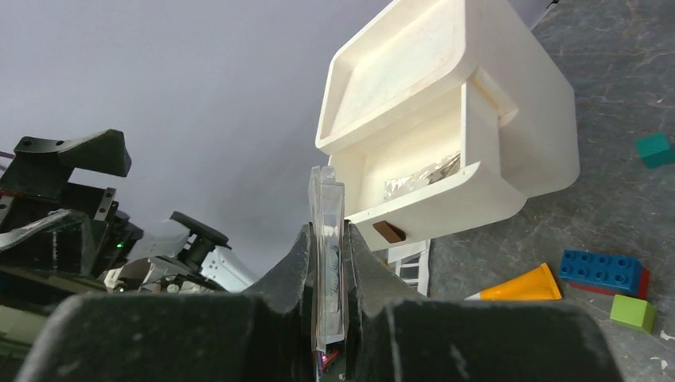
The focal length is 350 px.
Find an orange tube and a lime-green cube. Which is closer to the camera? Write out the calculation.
Orange tube: at (532, 286), depth ≈ 41.3 cm
Lime-green cube: at (634, 312), depth ≈ 31.9 cm
Depths: 31.9 < 41.3
Closer to the camera: lime-green cube
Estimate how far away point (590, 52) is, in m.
0.527
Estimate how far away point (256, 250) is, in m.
0.926
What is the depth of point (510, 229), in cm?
48.8
